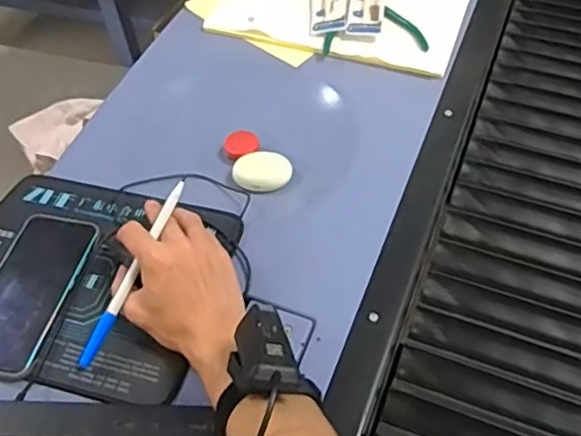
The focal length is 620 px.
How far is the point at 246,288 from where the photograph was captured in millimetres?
561

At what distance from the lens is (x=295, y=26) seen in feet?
2.576

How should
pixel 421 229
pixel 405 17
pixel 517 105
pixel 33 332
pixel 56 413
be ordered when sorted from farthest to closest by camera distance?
pixel 405 17
pixel 517 105
pixel 421 229
pixel 33 332
pixel 56 413

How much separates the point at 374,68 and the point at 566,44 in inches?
9.65

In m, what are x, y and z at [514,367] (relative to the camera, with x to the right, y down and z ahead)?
(0.187, 0.125, 0.523)

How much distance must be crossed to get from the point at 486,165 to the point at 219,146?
29.0 cm

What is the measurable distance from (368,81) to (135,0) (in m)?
1.222

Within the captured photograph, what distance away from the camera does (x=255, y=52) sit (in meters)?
0.774

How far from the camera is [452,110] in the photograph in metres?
0.696

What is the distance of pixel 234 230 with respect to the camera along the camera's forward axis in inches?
23.49

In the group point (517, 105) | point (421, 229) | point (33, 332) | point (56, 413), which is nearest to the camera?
point (56, 413)

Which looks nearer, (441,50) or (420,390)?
(420,390)

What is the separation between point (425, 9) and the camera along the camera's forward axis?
2.627 feet

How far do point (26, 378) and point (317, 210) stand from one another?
1.016 feet

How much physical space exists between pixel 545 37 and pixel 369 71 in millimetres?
232

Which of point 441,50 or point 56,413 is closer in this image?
point 56,413

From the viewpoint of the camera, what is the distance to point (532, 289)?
0.574 m

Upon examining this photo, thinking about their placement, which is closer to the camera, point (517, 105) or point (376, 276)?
point (376, 276)

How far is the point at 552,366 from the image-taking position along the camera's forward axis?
526 mm

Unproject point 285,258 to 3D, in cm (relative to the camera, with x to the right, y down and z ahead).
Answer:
(-0.5, 3.8, 59.1)

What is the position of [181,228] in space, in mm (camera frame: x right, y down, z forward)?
(-94, 9, 540)

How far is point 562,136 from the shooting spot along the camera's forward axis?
0.687m

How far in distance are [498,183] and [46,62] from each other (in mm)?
957
